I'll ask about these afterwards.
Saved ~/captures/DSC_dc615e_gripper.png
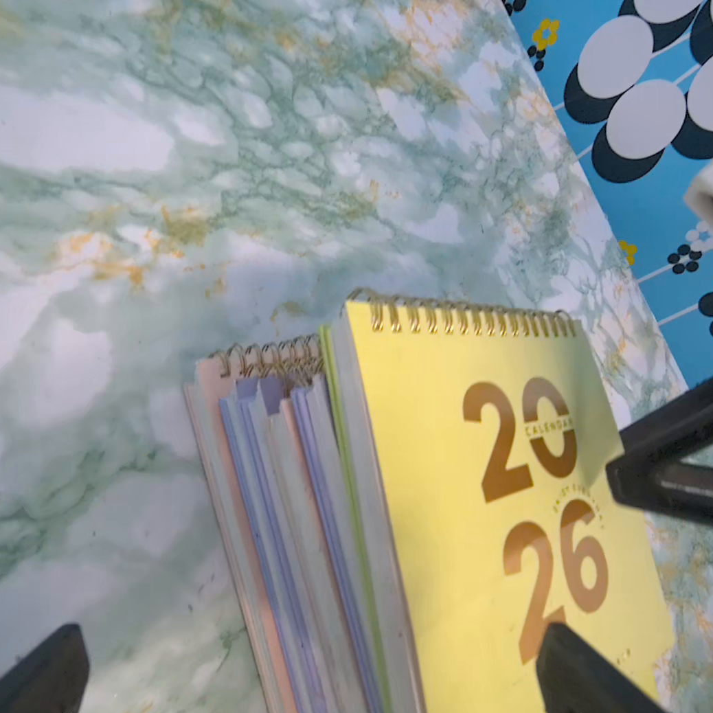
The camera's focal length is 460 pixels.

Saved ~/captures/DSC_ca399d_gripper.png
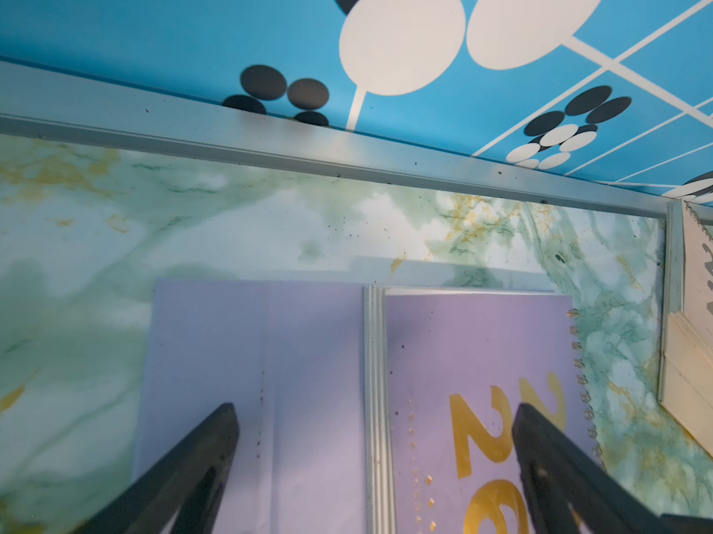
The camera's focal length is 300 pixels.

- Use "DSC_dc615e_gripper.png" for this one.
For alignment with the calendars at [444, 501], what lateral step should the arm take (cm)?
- 4cm to the right
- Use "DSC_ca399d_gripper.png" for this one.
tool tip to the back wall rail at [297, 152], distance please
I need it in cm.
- 12cm
